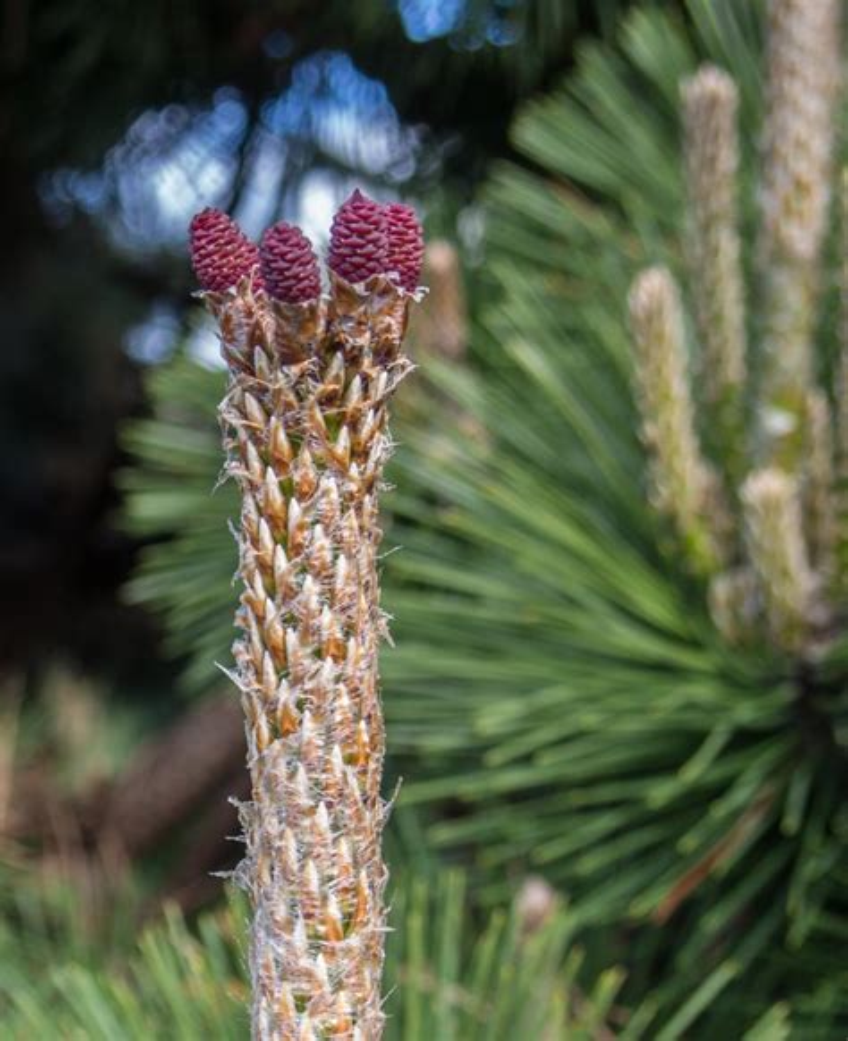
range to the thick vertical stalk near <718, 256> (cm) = 37
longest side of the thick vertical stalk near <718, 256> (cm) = 7
